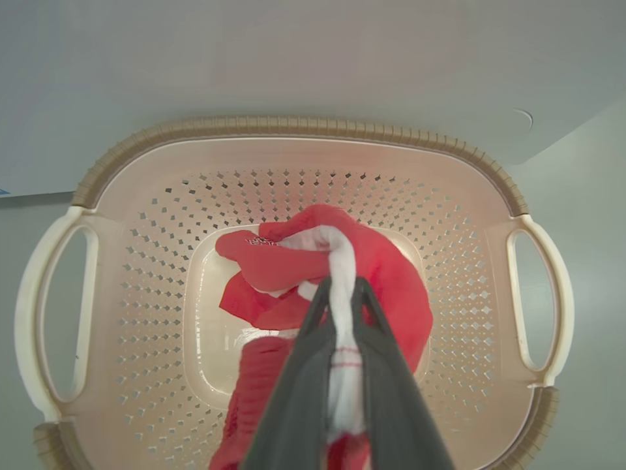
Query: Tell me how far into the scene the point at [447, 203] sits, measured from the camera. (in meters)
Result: I'd say 0.220m.
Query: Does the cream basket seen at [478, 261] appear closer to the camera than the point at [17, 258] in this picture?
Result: Yes.
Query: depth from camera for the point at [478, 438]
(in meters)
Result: The camera is 0.181m from the point at [478, 438].
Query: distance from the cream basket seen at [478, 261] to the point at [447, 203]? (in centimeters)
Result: It's about 4.5cm.
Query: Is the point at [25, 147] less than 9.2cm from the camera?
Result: No.
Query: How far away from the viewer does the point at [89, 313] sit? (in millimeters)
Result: 188mm from the camera.
